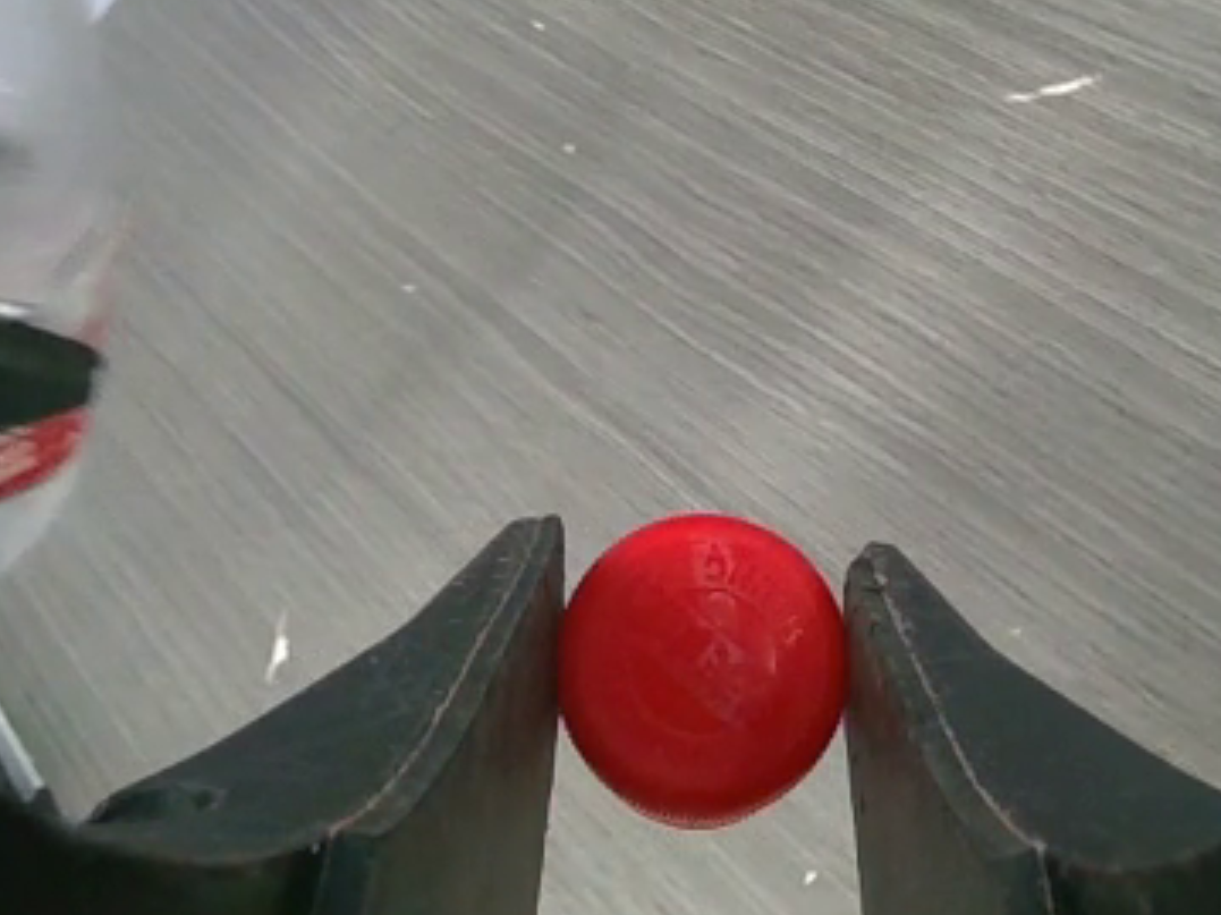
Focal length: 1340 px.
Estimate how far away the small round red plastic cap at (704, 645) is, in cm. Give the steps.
Actual size ≈ 3.2 cm
Edge pixels: (704, 515), (704, 828)
Size in the image = 828 - 515 = 313 px
Depth = focal length · actual size / size in the image = 1340 · 3.2 / 313 = 13.7 cm
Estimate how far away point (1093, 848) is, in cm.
6.6
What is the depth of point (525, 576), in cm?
12.8
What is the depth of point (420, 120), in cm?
47.3
